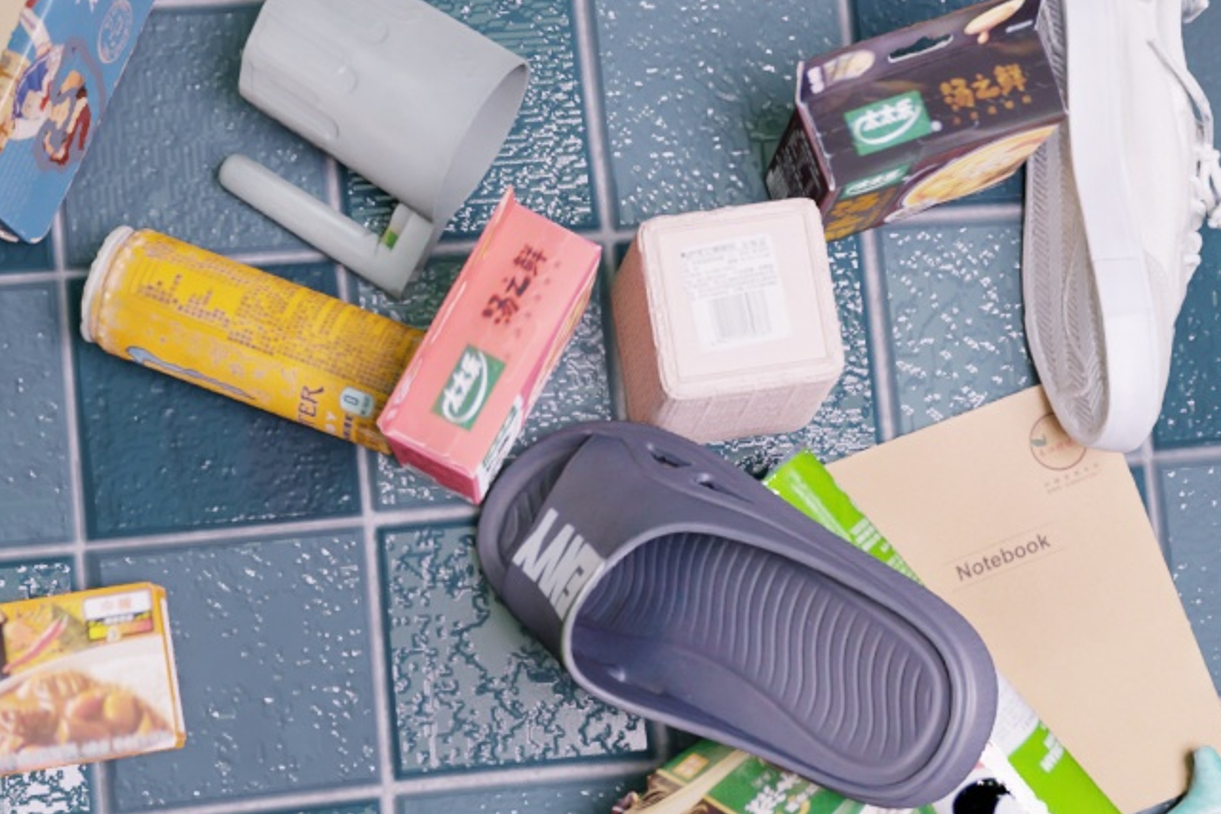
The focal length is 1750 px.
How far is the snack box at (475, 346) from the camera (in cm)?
75.3
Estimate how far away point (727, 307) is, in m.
0.727
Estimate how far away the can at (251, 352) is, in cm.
77.8
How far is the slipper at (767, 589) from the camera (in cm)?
71.2
